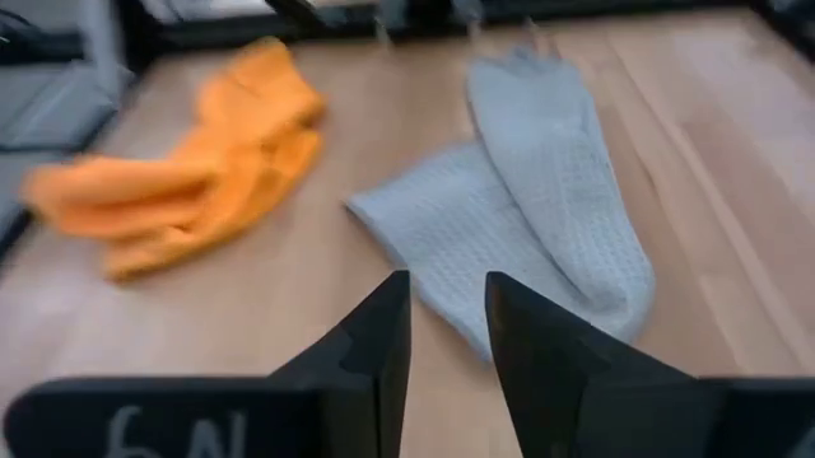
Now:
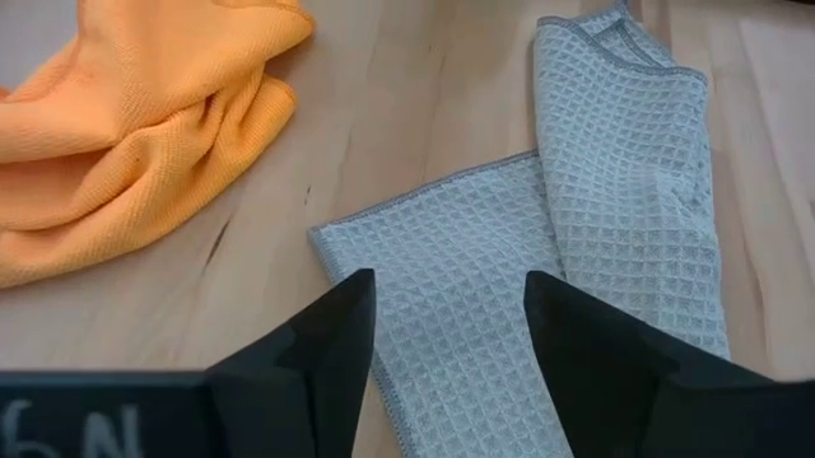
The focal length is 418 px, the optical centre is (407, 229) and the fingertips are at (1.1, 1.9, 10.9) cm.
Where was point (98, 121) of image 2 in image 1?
[211, 164]
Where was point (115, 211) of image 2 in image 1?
[226, 211]
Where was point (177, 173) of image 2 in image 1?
[259, 186]
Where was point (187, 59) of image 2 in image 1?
[256, 126]
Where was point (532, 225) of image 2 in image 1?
[484, 171]
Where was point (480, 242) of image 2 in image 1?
[453, 185]
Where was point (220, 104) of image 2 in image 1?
[278, 149]
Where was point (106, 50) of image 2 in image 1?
[210, 127]
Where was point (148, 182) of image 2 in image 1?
[243, 193]
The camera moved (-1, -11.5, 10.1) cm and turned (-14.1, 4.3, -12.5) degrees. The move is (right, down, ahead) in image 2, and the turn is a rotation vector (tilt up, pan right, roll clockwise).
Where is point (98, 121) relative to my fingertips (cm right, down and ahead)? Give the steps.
Same point in image 1: (211, 164)
Lens distortion: small
Corrected for the turn = (211, 164) rotated by (14.1, -4.3, 12.5) degrees = (185, -4)
Parallax in y = -4 − 121 = -125 px
Pixels from centre = -4 − 229 = -233 px
Depth = (focal length × move down − pixels from centre × move ahead) ÷ parallax = (418 × (-11.5) − (-233) × 10.1) ÷ (-125) = (-4807 − (-2353.3)) ÷ (-125) = -2453.7 ÷ (-125) = 19.6 cm
Right of the camera ≈ -14.6 cm
Down from the camera ≈ -5.2 cm
Offset = (right, down, depth) − fingertips = (-14.6, -5.2, 19.6) − (1.1, 1.9, 10.9) = (-15.7, -7.1, 8.7) cm
Would the fingertips close on that exact spot? no
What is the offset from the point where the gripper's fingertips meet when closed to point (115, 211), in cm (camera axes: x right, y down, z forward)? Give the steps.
Same point in image 1: (226, 211)
Lens distortion: small
Corrected for the turn = (226, 211) rotated by (14.1, -4.3, 12.5) degrees = (197, 56)
Parallax in y = 56 − 211 = -155 px
Pixels from centre = 56 − 229 = -173 px
Depth = (focal length × move down − pixels from centre × move ahead) ÷ parallax = (418 × (-11.5) − (-173) × 10.1) ÷ (-155) = (-4807 − (-1747.3)) ÷ (-155) = -3059.7 ÷ (-155) = 19.7 cm
Right of the camera = (x − centre x) × depth ÷ focal length = (115 − 407) × 19.7 ÷ 418 = -13.8 cm
Down from the camera = (y − centre y) × depth ÷ focal length = (211 − 229) × 19.7 ÷ 418 = -0.8 cm
Offset = (right, down, depth) − fingertips = (-13.8, -0.8, 19.7) − (1.1, 1.9, 10.9) = (-14.9, -2.7, 8.8) cm
Would the fingertips close on that exact spot? no
